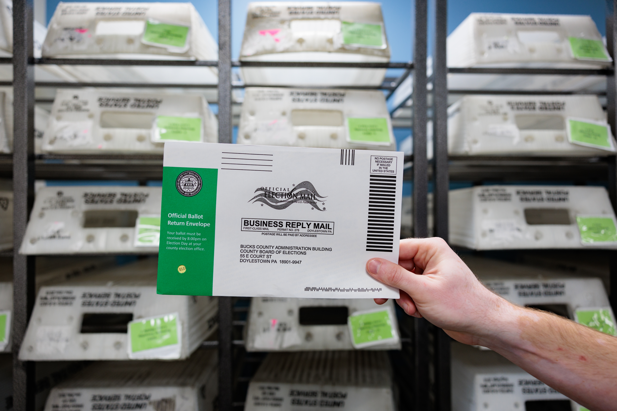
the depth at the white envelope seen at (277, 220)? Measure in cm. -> 32.5
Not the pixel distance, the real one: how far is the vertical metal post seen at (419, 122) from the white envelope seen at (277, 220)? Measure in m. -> 0.357
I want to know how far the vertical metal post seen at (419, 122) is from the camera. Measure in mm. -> 571
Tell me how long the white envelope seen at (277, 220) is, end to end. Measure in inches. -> 8.7
